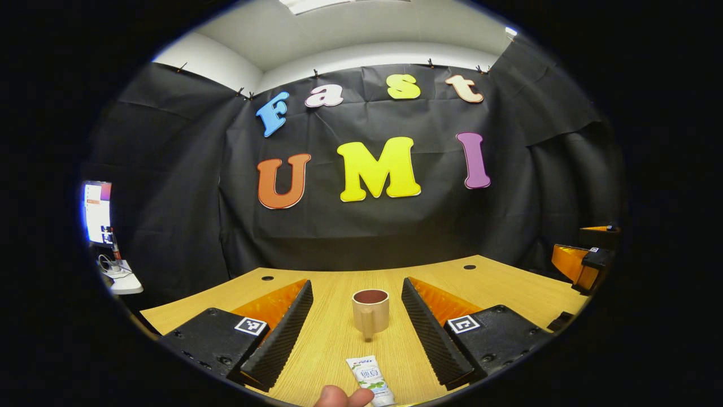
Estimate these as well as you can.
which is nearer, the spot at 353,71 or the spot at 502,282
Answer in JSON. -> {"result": "spot at 502,282"}
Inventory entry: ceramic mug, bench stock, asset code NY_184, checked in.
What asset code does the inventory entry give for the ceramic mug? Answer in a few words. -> Asset code NY_184
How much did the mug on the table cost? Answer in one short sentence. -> The photo can't show what the mug cost.
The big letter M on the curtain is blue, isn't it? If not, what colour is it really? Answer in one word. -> Yellow
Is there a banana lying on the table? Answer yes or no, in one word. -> No
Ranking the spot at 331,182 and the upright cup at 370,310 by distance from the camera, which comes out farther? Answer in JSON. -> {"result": "spot at 331,182"}
